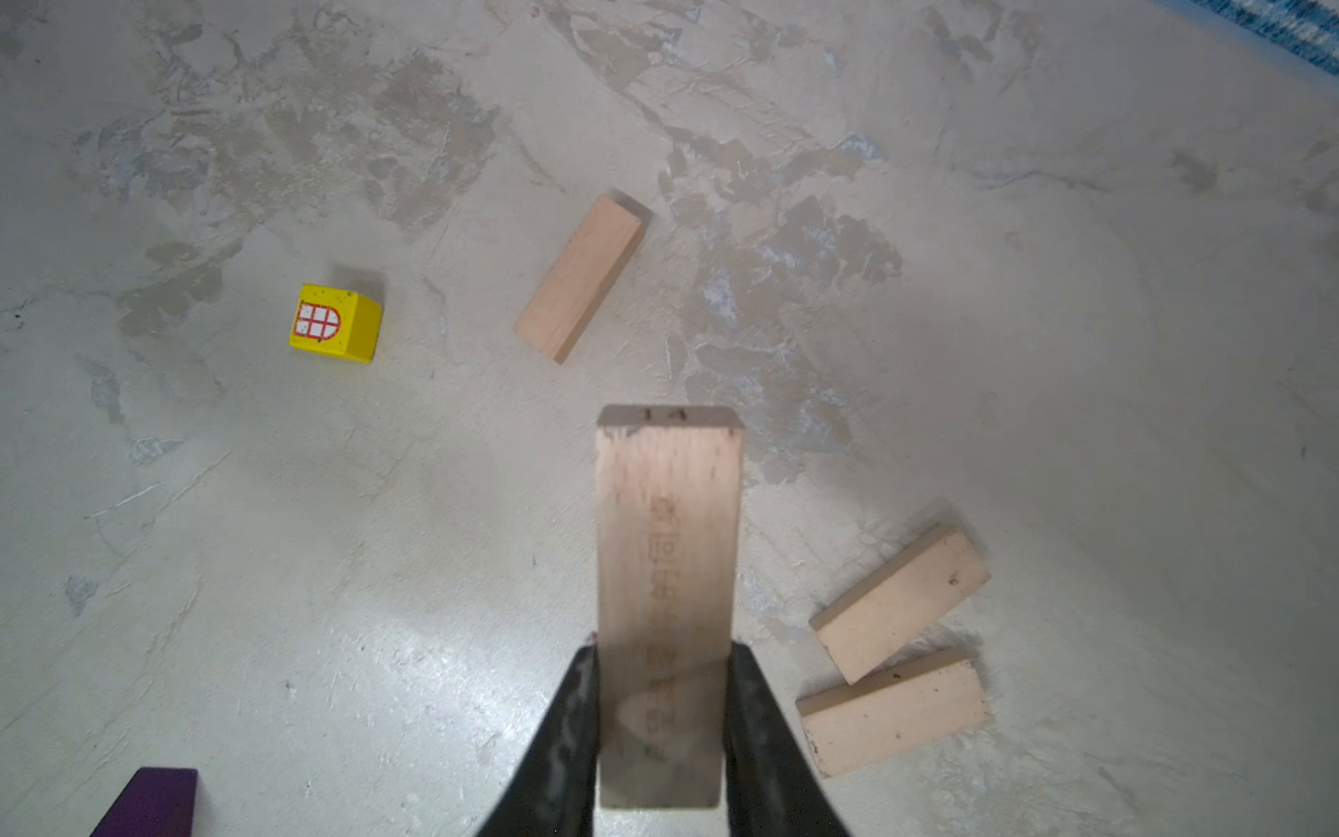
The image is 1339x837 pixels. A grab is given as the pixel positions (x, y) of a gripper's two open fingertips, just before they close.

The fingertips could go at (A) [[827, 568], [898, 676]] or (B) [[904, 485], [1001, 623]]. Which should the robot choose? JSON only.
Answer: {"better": "B", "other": "blocked"}

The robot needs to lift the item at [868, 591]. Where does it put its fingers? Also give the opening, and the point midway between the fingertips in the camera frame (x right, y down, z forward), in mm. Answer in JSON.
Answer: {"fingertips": [[802, 642], [978, 544]], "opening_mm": 90, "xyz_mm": [103, 76, 212]}

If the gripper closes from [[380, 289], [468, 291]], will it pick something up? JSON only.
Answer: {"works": false, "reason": "finger_hits_object"}

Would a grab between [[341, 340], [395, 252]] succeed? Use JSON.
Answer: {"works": false, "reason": "finger_hits_object"}

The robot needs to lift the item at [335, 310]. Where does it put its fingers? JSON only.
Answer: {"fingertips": [[323, 409], [370, 252]]}

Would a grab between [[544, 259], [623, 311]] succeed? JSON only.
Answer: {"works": true}

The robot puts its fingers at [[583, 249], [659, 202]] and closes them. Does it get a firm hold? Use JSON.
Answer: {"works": false, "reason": "finger_hits_object"}

